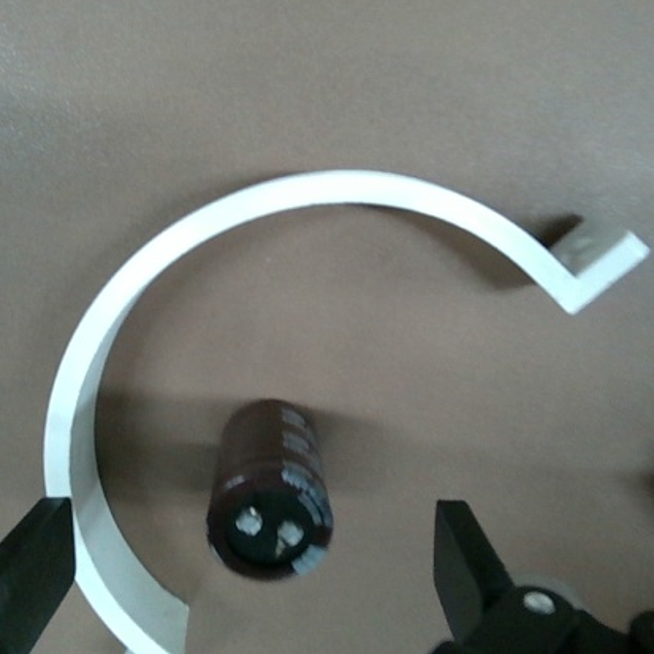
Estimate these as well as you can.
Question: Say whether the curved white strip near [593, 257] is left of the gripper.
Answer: No

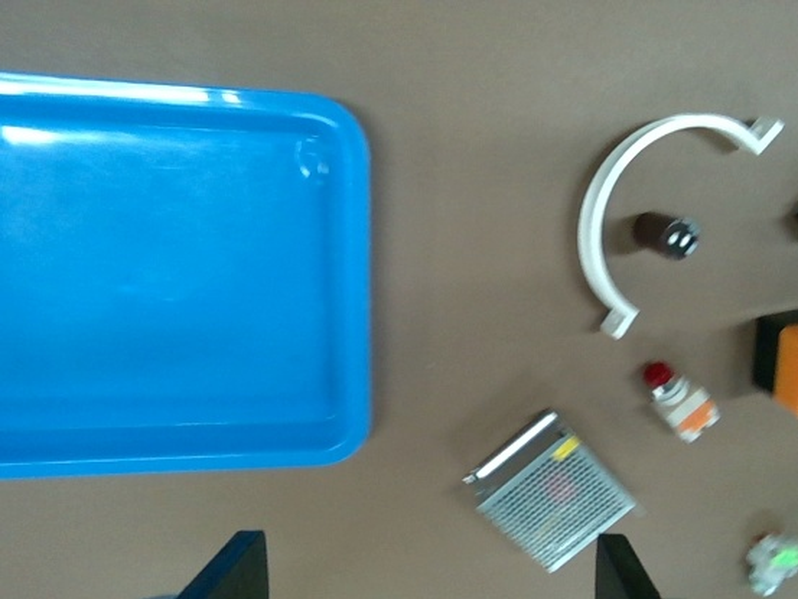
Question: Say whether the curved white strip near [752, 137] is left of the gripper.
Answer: No

